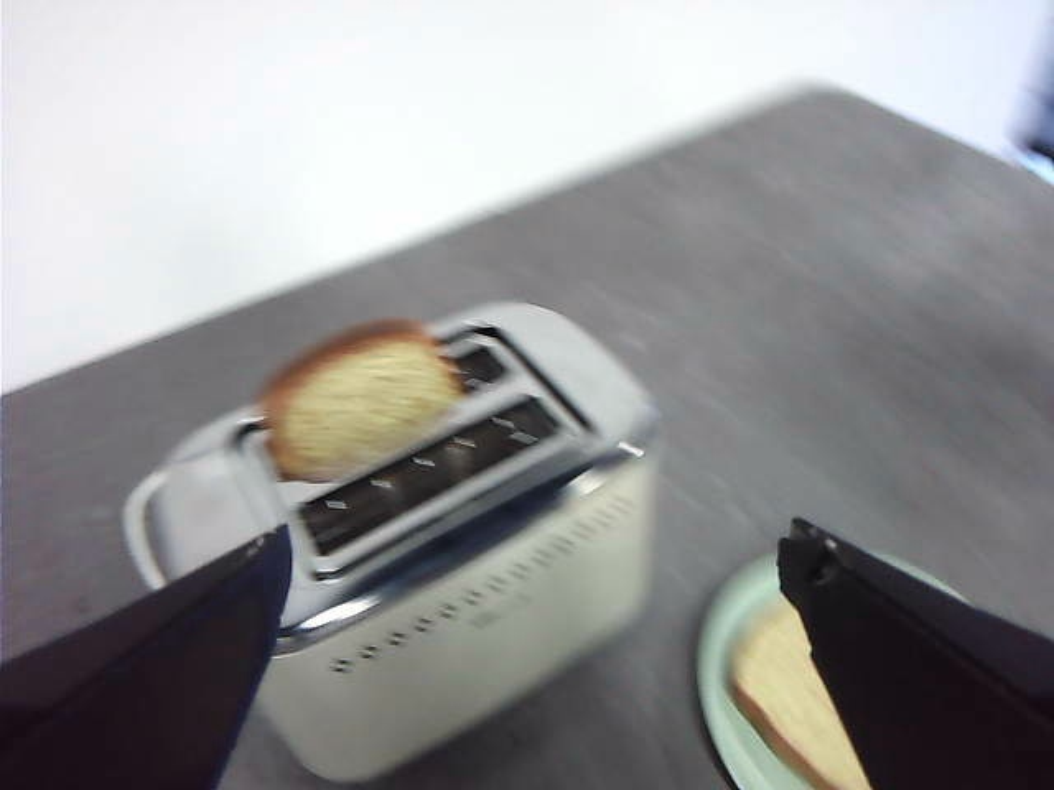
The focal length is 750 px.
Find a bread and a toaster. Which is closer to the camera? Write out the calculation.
Bread: at (359, 395), depth ≈ 39.2 cm
Toaster: at (473, 560), depth ≈ 35.2 cm
Comparison: 35.2 < 39.2
Closer: toaster
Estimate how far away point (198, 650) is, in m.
0.101
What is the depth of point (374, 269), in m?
0.815
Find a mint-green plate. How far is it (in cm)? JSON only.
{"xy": [748, 593], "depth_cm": 50.9}
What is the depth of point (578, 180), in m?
0.922
